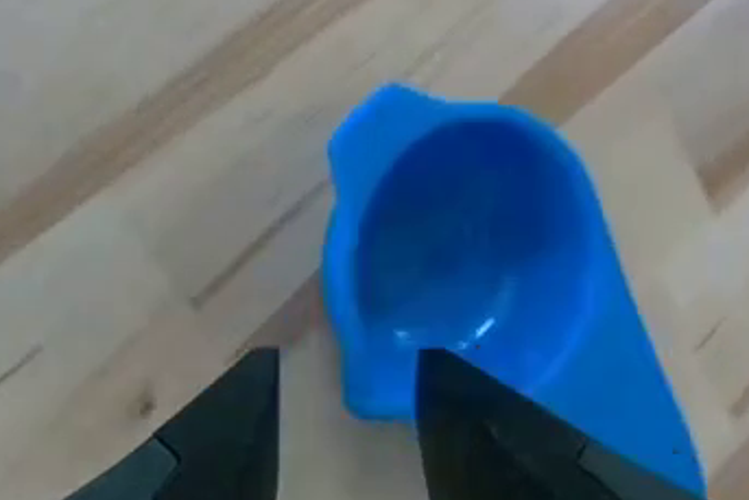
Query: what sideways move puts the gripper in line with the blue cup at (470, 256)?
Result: 2.2 cm to the right.
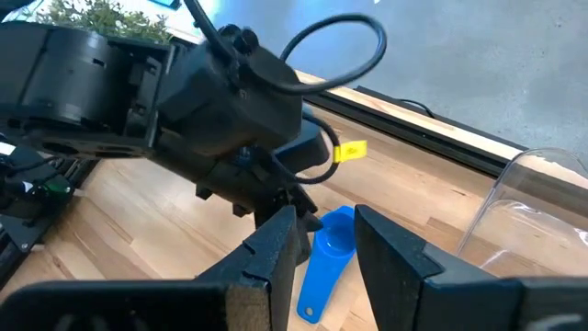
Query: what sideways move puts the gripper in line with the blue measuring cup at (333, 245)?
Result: 2.9 cm to the right.
